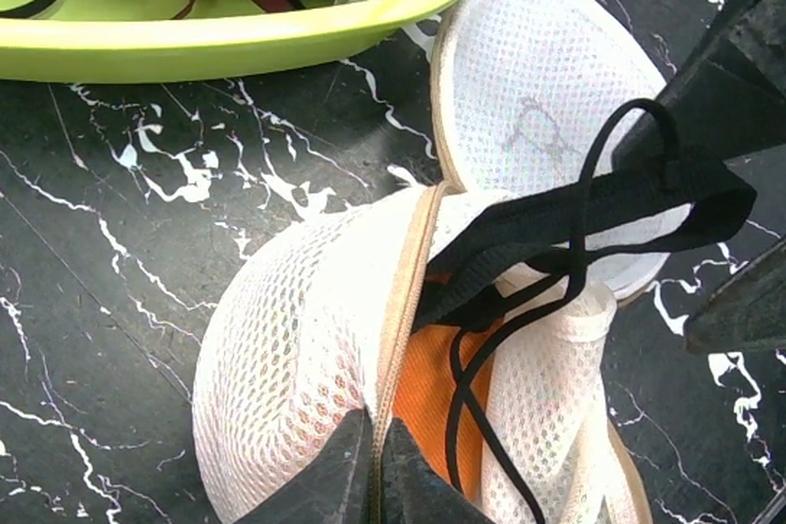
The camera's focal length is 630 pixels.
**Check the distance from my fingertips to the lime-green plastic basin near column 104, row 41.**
approximately 0.144 m

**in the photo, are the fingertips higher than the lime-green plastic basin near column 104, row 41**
no

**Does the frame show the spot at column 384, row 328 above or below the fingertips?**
above

